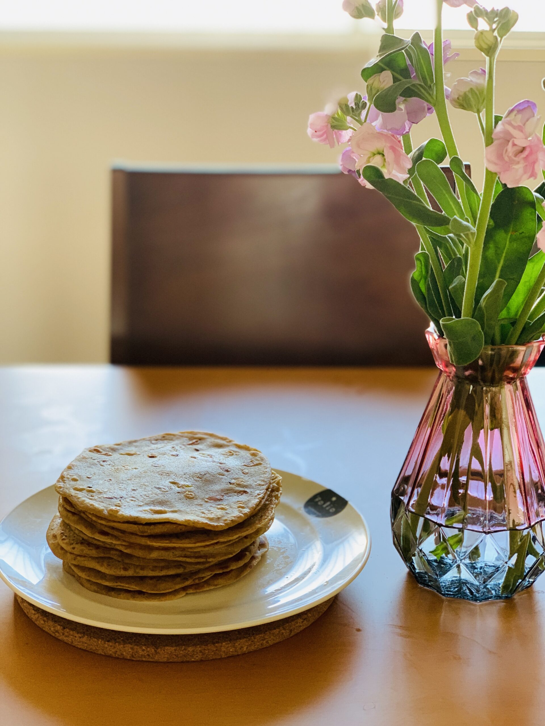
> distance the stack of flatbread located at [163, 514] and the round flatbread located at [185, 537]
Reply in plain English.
The estimated distance from the round flatbread located at [185, 537] to the stack of flatbread located at [163, 514] is 0.020m.
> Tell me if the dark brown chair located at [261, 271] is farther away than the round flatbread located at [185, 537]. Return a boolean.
True
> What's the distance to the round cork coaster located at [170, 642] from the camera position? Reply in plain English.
Relative to the camera, the round cork coaster located at [170, 642] sits at a depth of 0.676m.
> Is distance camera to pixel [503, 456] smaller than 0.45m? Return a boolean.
False
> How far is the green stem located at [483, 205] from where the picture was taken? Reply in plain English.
The green stem located at [483, 205] lies at roughly 0.669m from the camera.
